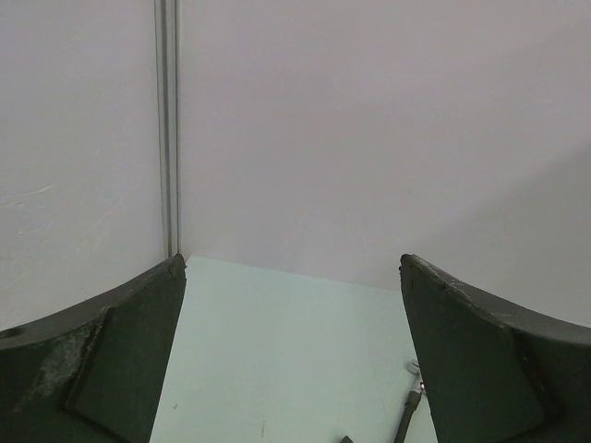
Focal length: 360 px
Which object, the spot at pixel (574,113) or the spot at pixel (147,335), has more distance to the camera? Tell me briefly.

The spot at pixel (574,113).

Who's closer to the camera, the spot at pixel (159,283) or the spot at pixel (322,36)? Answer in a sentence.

Pretty sure it's the spot at pixel (159,283).

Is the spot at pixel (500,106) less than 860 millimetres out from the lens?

yes

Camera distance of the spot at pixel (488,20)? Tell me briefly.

Looks like 587 millimetres.

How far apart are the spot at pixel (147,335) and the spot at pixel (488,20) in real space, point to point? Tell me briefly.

Around 701 millimetres, point to point.

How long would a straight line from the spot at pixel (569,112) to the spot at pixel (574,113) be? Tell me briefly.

Just about 11 millimetres.

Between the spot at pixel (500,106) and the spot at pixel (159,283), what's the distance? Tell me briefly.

Estimated: 708 millimetres.

